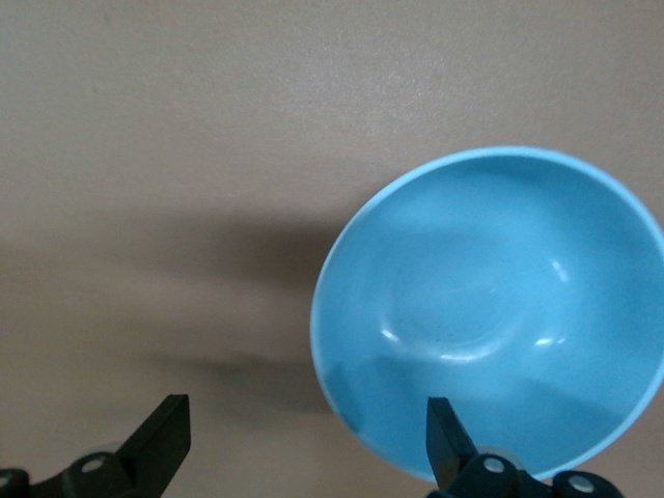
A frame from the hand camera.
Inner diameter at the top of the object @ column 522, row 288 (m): 0.128
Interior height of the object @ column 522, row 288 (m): 0.048
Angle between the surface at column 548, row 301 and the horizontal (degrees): 30
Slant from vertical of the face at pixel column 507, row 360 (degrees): 58
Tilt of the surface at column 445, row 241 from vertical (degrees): 72
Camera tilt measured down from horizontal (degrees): 78
